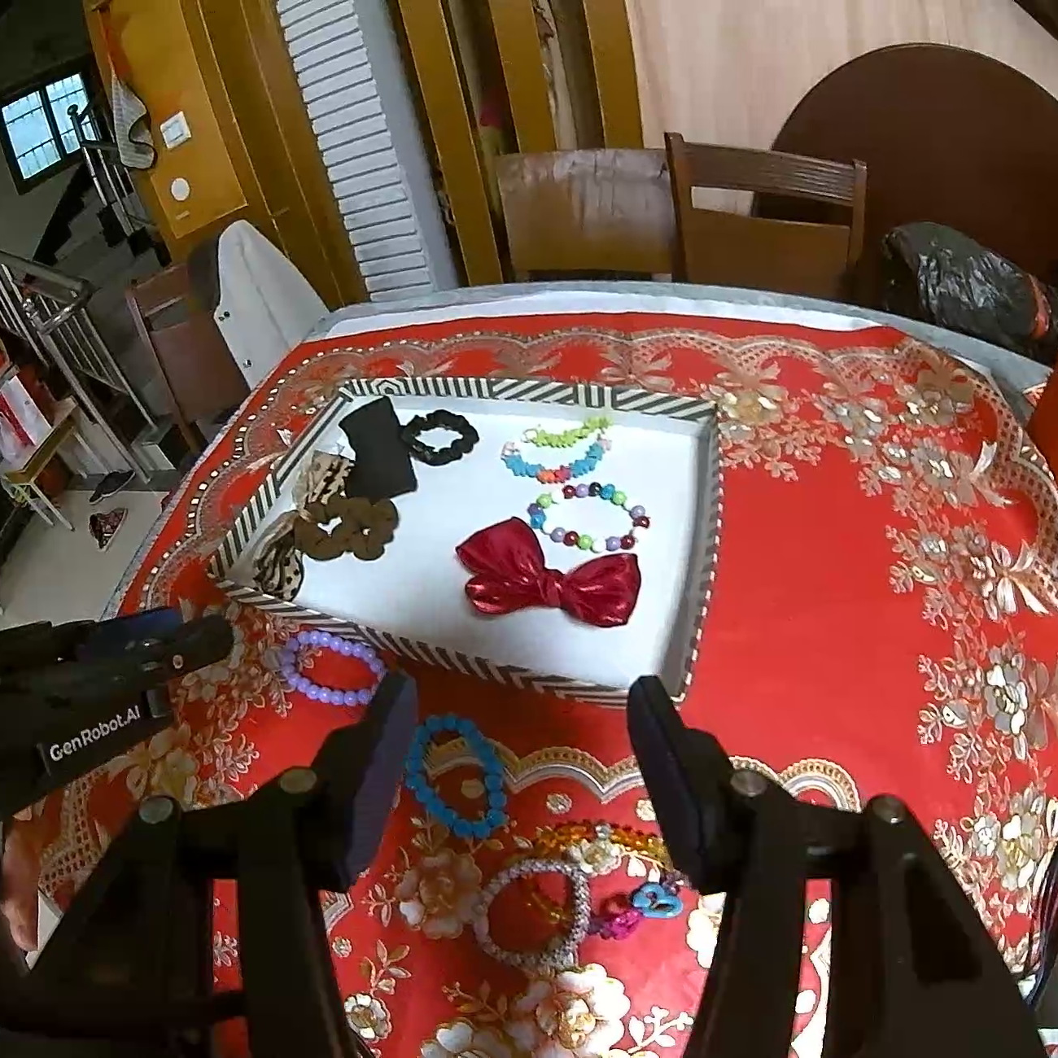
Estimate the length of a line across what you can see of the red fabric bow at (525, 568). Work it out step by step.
Real size: about 10.8 cm
Opposite edges: (461, 561), (639, 581)
Size in the image = sqrt((639 - 461)^2 + (581 - 561)^2) = 179 px
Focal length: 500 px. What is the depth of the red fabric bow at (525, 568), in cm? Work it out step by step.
Depth = focal length * real size / size in the image = 500 * 10.8 / 179 = 30.2 cm
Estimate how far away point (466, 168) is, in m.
0.819
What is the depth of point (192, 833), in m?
0.062
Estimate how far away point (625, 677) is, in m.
0.262
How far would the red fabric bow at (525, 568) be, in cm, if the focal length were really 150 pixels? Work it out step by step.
Depth = focal length * real size / size in the image = 150 * 10.8 / 179 = 9.1 cm
